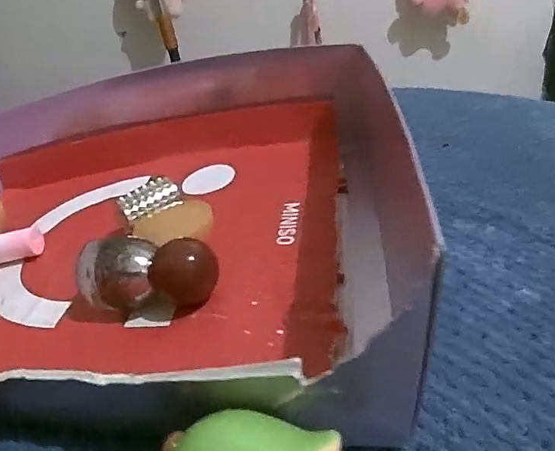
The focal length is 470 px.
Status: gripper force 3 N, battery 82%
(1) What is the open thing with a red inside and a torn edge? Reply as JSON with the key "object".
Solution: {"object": "box"}
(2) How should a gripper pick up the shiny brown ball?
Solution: Grip it gently around its middle from both sides, since it is smooth and could slip or roll away.
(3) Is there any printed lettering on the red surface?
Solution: Yes, there is.
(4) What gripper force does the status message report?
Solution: The reported gripper force is 3 N.
(5) Where along the depth axis is the spot at pixel x=399, y=98, counting from the camera? Give it in inches.
Solution: 16 in
